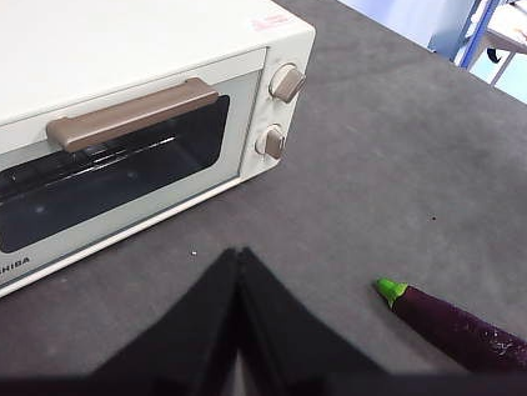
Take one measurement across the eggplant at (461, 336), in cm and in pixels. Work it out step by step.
Physical size ≈ 4.3 cm
Edge pixels: (452, 357), (473, 314)
Apparent size = sqrt((473 - 452)^2 + (357 - 314)^2) = 48 px
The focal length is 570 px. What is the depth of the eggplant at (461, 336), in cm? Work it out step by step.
Distance = focal length * physical size / apparent size = 570 * 4.3 / 48 = 51.1 cm
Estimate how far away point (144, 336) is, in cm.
9.0
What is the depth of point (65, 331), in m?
0.48
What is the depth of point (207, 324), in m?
0.09
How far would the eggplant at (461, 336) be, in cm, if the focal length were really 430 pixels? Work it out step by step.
Distance = focal length * physical size / apparent size = 430 * 4.3 / 48 = 38.5 cm
